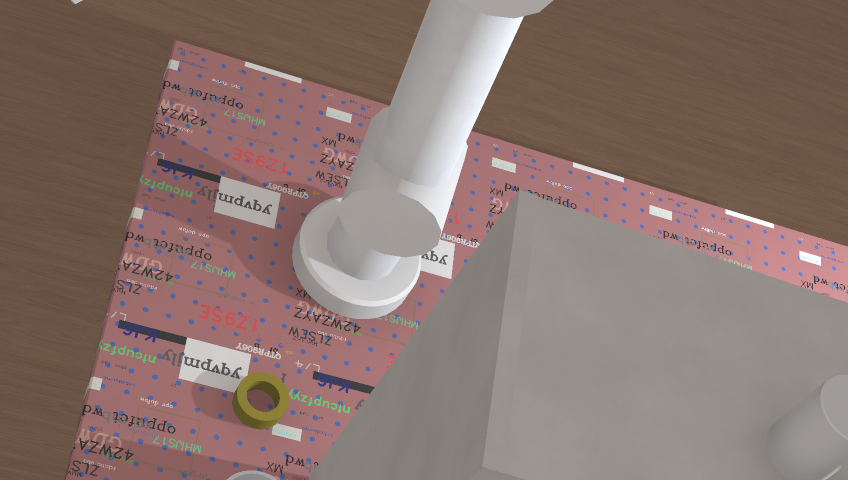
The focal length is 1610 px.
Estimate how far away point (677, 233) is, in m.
1.817
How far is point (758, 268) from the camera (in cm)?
183.3
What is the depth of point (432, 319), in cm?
122.6
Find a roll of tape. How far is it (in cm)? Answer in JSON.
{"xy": [266, 386], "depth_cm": 152.4}
